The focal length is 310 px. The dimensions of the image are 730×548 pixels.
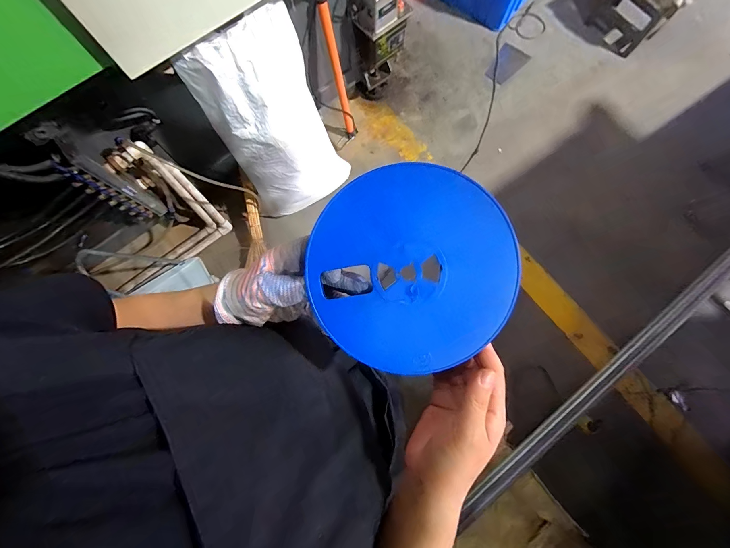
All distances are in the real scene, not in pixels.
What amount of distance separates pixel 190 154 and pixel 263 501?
4.470ft

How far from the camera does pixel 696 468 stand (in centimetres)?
120.0

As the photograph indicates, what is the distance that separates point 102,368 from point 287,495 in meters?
0.15

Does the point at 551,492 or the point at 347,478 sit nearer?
the point at 347,478

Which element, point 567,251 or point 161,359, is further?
point 567,251

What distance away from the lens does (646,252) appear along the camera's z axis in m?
1.62

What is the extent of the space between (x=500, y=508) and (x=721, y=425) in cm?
102.3

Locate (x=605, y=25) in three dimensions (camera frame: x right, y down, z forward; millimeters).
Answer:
(1336, -1379, 1709)

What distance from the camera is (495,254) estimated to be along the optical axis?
240 mm

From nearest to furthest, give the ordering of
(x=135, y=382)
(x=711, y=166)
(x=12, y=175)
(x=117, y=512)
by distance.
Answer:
(x=117, y=512)
(x=135, y=382)
(x=12, y=175)
(x=711, y=166)

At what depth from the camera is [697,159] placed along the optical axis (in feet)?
5.05

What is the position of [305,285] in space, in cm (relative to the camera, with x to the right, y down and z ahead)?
(-5.3, 1.0, 27.0)

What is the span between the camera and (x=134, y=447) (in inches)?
7.12

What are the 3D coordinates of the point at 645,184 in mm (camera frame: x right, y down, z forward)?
(1536, -491, 1685)

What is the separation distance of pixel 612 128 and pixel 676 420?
141.7 centimetres

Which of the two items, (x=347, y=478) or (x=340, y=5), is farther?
(x=340, y=5)

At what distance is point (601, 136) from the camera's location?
65.26 inches

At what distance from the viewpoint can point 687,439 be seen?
1.25 metres

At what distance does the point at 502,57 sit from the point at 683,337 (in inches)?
62.42

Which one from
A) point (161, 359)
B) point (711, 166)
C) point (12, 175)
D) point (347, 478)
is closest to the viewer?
point (161, 359)

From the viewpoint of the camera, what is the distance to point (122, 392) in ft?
0.64

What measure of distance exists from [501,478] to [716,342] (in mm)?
1201

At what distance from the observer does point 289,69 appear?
35.81 inches
